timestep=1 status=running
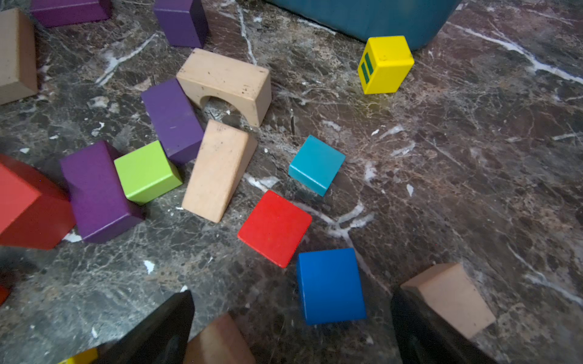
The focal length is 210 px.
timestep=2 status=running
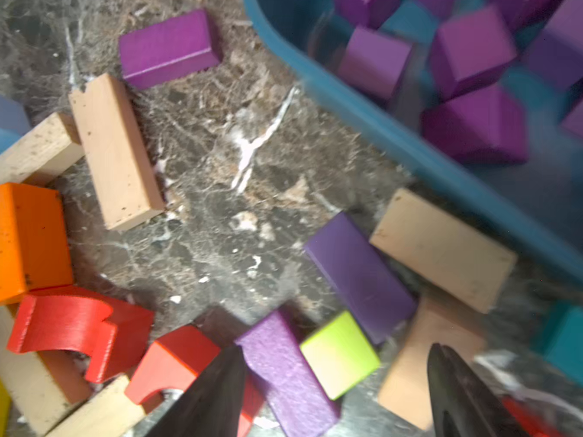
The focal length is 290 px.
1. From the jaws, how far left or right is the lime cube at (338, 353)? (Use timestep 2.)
Probably 0.1 inches right.
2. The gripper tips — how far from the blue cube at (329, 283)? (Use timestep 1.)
Close to 0.8 inches.
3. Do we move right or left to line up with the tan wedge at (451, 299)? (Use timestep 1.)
I'd say right.
